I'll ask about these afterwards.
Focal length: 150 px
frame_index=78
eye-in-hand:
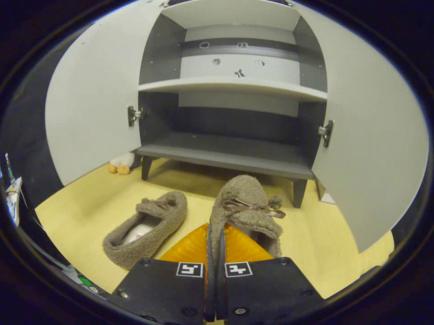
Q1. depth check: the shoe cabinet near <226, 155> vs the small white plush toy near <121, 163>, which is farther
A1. small white plush toy

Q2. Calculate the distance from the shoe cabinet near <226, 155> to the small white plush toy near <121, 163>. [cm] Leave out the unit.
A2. 37.9

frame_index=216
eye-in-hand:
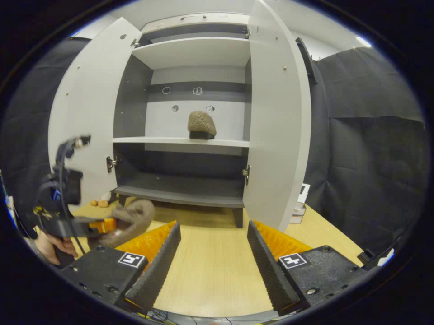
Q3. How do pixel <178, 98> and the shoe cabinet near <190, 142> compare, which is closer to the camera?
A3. shoe cabinet near <190, 142>

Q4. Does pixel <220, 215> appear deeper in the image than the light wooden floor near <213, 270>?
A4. Yep

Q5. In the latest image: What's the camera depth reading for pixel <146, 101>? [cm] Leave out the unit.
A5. 62.4

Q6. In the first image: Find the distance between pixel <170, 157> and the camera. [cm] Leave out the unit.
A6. 32.6

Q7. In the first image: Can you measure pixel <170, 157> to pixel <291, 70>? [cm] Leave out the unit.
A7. 55.8

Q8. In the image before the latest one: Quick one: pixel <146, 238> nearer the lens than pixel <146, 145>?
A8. Yep

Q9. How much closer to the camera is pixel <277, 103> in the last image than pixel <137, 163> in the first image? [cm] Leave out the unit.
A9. 28.4

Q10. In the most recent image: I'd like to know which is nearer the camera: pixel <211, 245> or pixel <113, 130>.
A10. pixel <211, 245>

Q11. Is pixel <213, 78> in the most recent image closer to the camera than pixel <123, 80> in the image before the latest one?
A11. Nope

